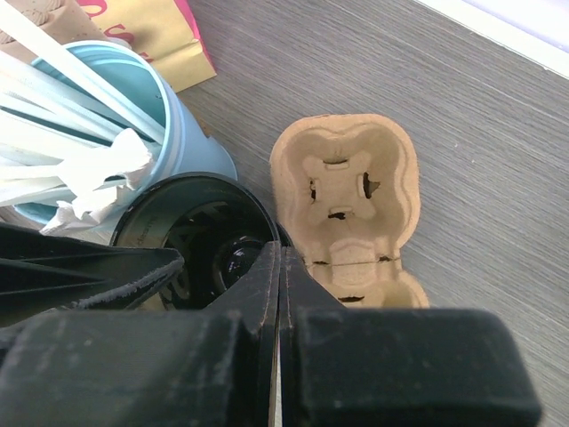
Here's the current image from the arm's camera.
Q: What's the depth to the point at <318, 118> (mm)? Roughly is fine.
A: 244 millimeters
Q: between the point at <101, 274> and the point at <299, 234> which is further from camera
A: The point at <299, 234>
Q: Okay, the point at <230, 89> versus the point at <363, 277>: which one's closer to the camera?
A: The point at <363, 277>
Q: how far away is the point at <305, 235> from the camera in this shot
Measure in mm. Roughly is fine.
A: 258 millimeters
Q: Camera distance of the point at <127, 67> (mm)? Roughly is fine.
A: 214 millimeters
